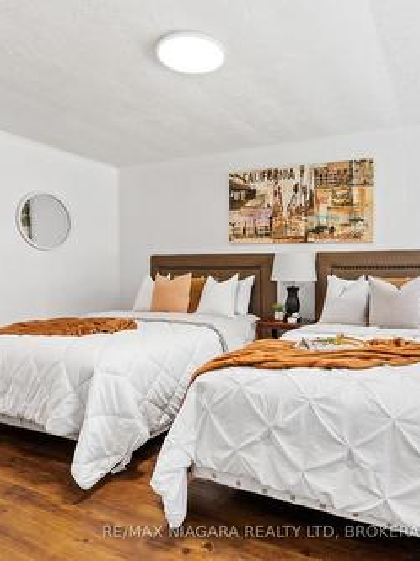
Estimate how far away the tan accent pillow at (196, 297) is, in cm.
409.4
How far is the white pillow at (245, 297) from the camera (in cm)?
407.0
